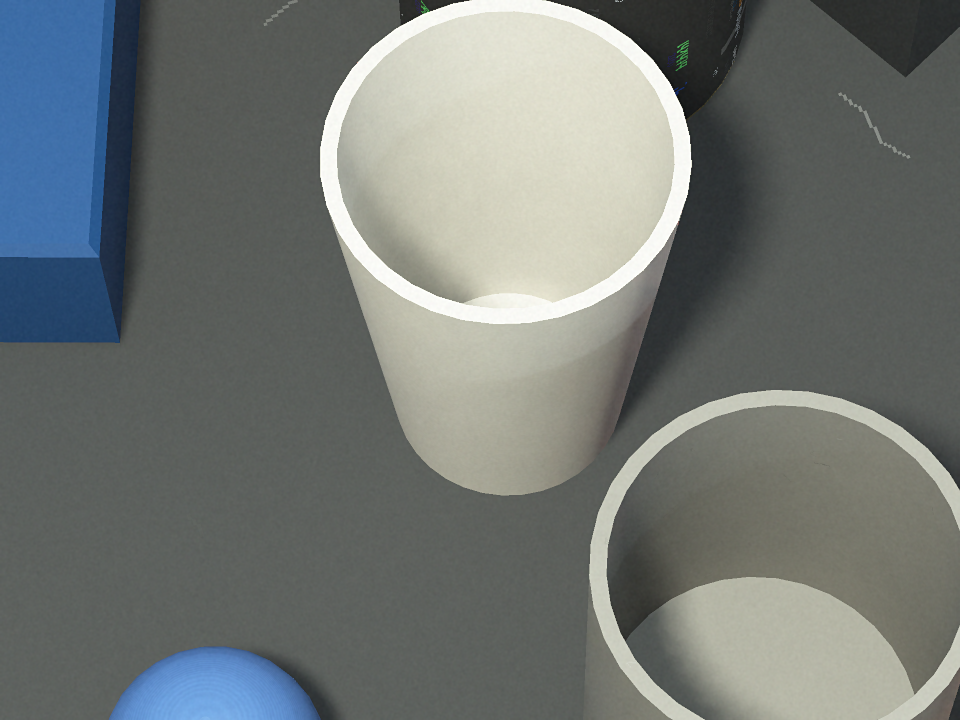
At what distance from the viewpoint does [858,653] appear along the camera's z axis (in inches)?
27.34

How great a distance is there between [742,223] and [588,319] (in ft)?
0.395

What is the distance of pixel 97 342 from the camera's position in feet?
2.387

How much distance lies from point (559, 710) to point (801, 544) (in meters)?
0.058

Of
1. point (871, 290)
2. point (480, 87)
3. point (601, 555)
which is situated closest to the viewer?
point (601, 555)

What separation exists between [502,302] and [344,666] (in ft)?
0.276

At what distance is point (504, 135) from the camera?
0.680 m

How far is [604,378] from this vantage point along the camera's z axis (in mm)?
667

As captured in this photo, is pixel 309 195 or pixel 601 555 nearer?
pixel 601 555

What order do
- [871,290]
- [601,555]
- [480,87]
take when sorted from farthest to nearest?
[871,290]
[480,87]
[601,555]

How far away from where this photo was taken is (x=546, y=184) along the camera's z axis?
0.692 meters

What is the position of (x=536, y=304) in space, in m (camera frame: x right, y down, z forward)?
(0.012, -0.011, 0.728)

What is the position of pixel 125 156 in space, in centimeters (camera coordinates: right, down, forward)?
(-7.4, -4.2, 73.6)

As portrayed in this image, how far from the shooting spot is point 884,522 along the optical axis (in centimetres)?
65.4

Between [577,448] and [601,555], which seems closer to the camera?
[601,555]

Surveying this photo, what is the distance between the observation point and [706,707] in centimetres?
69.0

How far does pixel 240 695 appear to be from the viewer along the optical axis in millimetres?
653

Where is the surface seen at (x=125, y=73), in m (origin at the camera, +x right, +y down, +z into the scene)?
(-0.074, -0.060, 0.735)

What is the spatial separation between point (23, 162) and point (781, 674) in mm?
180

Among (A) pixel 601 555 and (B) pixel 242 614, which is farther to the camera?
(B) pixel 242 614

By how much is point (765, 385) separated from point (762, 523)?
0.054 meters

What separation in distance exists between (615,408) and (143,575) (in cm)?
10.0

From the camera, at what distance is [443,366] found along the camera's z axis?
0.647 meters
